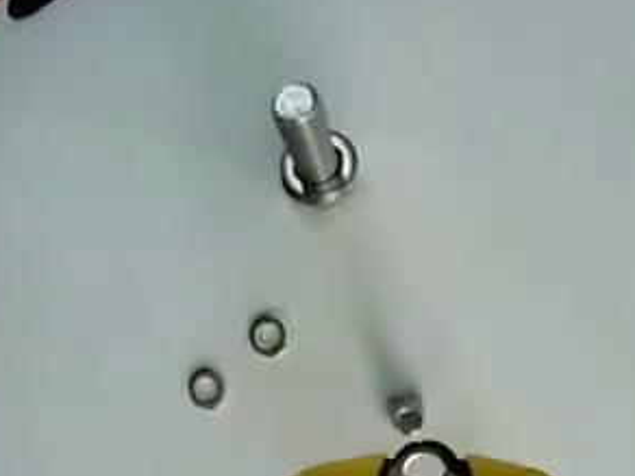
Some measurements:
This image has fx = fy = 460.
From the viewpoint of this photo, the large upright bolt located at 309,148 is 182 millimetres away.
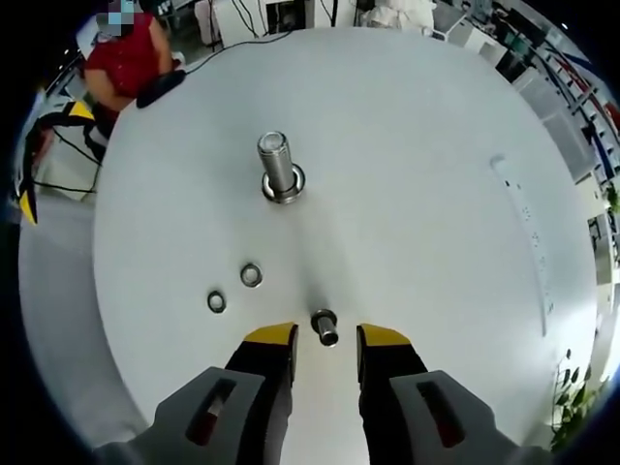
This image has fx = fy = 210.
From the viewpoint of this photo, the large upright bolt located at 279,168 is 129 millimetres away.
